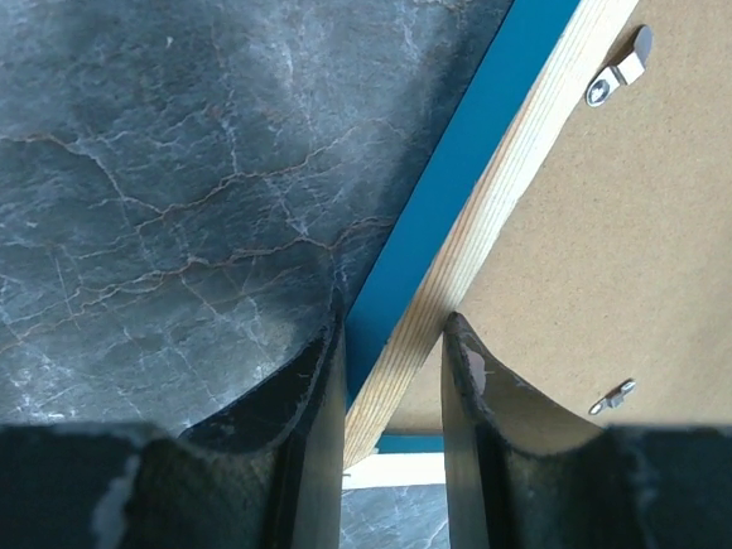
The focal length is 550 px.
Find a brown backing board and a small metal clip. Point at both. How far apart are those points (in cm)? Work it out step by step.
Brown backing board: pixel (726, 198), depth ≈ 19.2 cm
Small metal clip: pixel (619, 75), depth ≈ 13.6 cm
Difference in the image plane ≈ 6.6 cm
Depth difference = 19.2 - 13.6 = 5.6 cm
Total distance = √(difference in the image plane² + depth difference²) = √(6.6² + 5.6²) = 8.7 cm
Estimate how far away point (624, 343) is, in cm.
21.4
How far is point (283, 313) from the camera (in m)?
0.14
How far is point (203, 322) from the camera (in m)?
0.13
